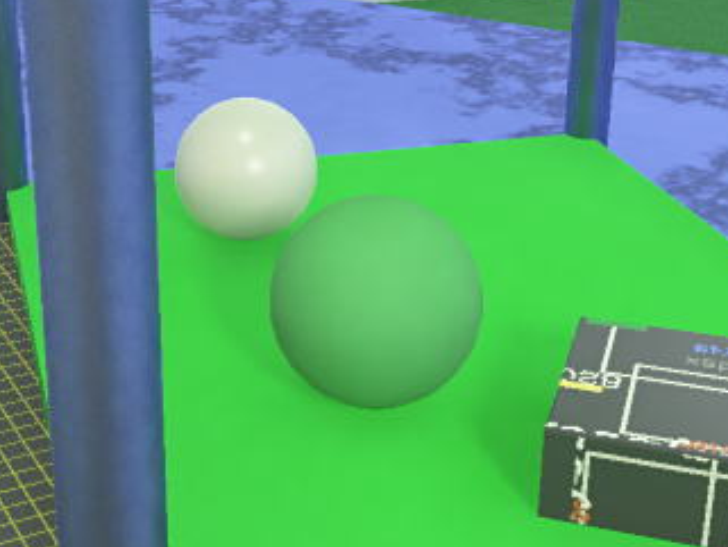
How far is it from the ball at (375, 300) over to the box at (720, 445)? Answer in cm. 10.2 centimeters.
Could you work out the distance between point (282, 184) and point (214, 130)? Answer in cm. 3.3 centimeters.
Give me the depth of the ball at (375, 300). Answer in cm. 42.6 centimeters.
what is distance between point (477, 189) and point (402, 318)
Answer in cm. 22.0 centimeters.
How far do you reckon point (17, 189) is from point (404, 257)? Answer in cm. 25.8 centimeters.
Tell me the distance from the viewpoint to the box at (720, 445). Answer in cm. 39.7 centimeters.
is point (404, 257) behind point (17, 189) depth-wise No.
